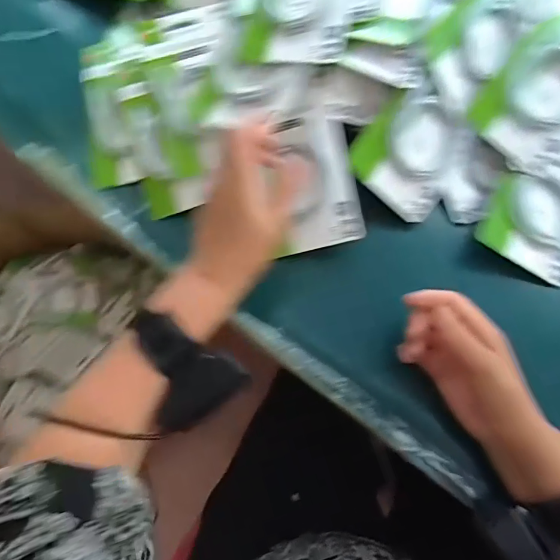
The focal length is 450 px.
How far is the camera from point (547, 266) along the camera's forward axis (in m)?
0.440

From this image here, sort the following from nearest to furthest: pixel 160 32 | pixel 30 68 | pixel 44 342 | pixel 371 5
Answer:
pixel 371 5
pixel 160 32
pixel 44 342
pixel 30 68

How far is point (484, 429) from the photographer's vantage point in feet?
1.189

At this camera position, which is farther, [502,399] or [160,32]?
[160,32]

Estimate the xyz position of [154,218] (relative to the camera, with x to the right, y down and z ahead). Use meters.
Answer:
(-0.130, -0.064, 0.465)

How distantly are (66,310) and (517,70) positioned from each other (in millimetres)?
897

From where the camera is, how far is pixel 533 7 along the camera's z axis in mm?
444

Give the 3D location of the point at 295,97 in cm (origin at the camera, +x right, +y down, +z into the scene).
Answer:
(1.5, -18.0, 43.3)

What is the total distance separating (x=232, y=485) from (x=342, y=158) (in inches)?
16.81

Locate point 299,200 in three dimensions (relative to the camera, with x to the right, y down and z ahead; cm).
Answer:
(2.0, -7.9, 44.5)

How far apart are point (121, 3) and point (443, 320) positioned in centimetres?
53.7

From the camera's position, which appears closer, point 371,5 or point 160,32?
point 371,5

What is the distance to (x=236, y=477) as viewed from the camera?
1.932 feet

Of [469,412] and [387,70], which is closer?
[469,412]

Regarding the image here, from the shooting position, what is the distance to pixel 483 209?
0.453 metres

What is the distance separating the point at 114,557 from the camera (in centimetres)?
31.5

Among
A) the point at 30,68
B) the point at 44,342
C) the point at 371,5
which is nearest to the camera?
the point at 371,5

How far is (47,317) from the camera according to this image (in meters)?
0.946

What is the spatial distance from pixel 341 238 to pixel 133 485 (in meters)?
0.271

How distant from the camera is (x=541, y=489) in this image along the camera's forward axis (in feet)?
1.105

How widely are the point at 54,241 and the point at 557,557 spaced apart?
900mm

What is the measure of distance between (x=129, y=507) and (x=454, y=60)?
1.571ft

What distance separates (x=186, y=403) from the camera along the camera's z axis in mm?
354
